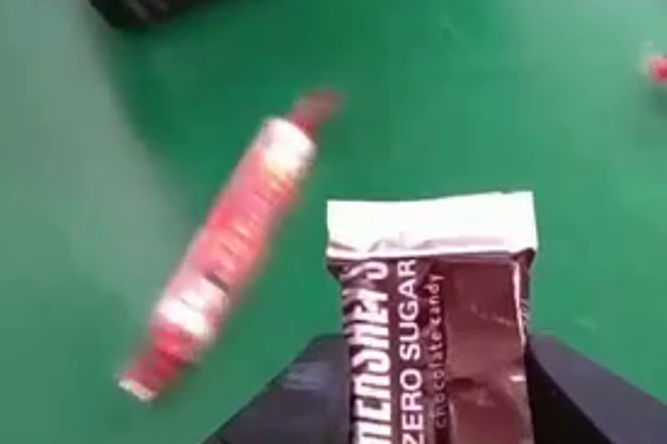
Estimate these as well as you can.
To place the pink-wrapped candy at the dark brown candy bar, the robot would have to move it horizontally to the right in the image.
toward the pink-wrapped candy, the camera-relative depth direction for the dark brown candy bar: farther
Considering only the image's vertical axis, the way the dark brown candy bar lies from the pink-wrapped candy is down.
